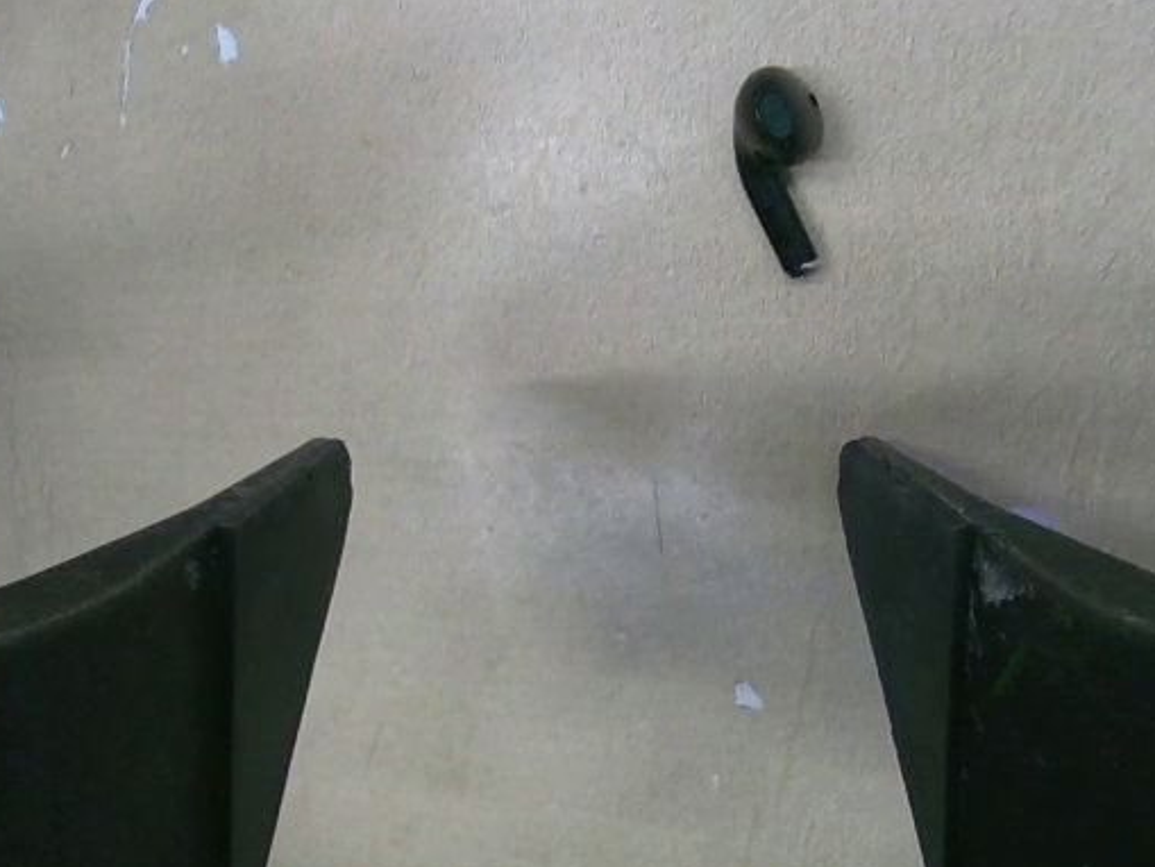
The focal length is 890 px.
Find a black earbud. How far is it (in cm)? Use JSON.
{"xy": [777, 110], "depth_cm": 12.9}
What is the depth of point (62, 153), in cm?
20.1
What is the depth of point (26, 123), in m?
0.202
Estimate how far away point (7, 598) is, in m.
0.085
